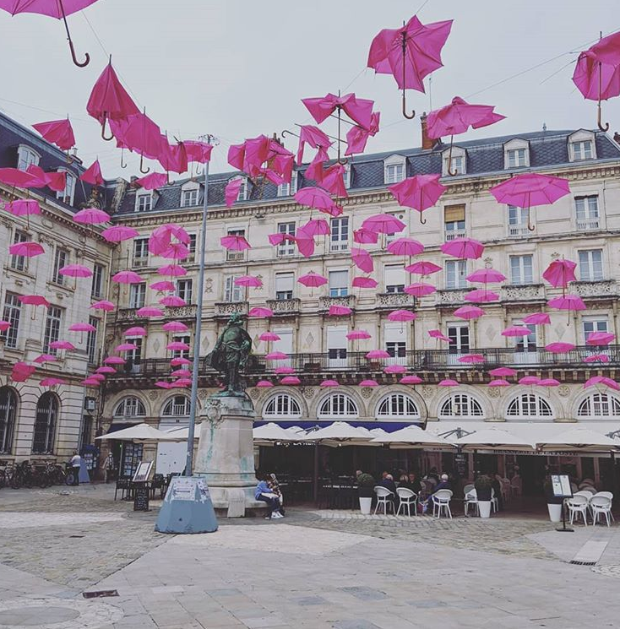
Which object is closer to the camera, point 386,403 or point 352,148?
point 352,148

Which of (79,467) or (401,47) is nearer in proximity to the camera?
(401,47)

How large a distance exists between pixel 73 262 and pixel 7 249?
399 centimetres

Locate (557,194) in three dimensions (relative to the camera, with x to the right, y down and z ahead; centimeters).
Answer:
(440, -214, 1145)

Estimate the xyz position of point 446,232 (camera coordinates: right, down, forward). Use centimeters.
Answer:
(622, -374, 2933)

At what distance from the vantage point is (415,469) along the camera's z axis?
27.6 metres

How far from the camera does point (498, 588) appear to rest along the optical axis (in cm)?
745

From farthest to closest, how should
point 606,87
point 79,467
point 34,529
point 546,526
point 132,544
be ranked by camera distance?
point 79,467 > point 546,526 > point 34,529 > point 132,544 > point 606,87

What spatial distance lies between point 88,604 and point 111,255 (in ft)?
97.7

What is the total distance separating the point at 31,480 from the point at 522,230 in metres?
22.7

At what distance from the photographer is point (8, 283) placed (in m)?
27.3

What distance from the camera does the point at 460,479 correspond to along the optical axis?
882 inches

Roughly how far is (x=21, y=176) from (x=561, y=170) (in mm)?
22901

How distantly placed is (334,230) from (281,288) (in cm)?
380

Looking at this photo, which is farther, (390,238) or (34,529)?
(390,238)

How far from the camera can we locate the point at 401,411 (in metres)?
28.2

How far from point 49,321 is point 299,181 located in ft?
45.7

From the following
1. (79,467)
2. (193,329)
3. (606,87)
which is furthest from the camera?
(193,329)

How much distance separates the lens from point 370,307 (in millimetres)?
29484

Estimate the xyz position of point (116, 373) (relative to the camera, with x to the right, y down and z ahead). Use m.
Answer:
(-9.68, 2.96, 32.25)

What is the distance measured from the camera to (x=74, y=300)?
101 feet

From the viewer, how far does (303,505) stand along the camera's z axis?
18969mm

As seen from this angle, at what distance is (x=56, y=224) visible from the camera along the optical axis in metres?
29.9
